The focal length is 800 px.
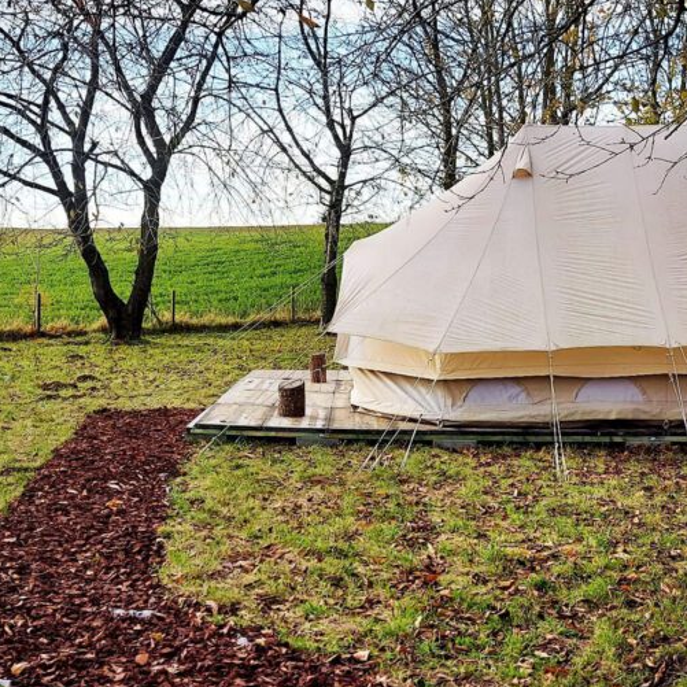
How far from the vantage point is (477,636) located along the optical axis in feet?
14.1

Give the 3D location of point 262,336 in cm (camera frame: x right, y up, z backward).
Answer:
(-174, 14, -1727)

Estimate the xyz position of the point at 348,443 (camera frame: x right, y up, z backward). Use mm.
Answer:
(55, -1055, -8431)

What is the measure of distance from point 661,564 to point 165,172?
157 inches

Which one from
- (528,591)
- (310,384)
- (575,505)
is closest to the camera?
(528,591)

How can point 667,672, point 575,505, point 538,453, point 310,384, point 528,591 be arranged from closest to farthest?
point 667,672 → point 528,591 → point 575,505 → point 538,453 → point 310,384

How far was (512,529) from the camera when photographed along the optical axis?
590cm

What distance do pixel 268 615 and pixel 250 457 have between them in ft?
11.2

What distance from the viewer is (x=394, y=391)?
8.85 m

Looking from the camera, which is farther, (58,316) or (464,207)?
(58,316)

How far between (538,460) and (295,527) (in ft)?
9.22

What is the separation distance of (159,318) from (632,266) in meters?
12.4

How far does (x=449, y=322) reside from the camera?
7872 millimetres

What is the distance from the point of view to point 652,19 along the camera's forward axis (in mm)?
5266

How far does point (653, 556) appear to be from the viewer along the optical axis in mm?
5349

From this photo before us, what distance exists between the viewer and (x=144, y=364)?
14009mm

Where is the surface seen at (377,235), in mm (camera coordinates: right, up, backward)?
(437, 1388, -10404)

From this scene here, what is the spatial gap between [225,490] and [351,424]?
2.01 m

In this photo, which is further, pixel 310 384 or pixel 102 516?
pixel 310 384

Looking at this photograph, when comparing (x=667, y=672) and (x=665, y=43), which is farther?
(x=665, y=43)

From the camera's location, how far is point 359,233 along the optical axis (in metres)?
21.1

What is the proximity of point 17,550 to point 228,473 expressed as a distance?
213cm

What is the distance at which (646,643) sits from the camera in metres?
4.11
